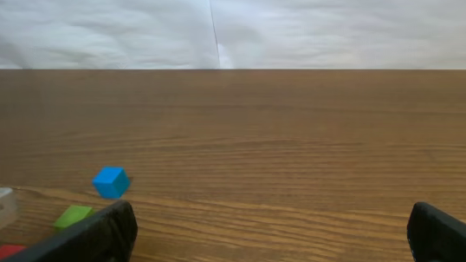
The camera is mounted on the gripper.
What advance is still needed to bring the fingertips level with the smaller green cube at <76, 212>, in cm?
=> 13.7 cm
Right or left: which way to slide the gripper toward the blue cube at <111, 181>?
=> Left
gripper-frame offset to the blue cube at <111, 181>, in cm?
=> Left 19.1 cm; down 13.7 cm; forward 18.6 cm
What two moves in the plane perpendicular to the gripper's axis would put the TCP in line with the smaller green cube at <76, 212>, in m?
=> Left 0.202 m; down 0.138 m
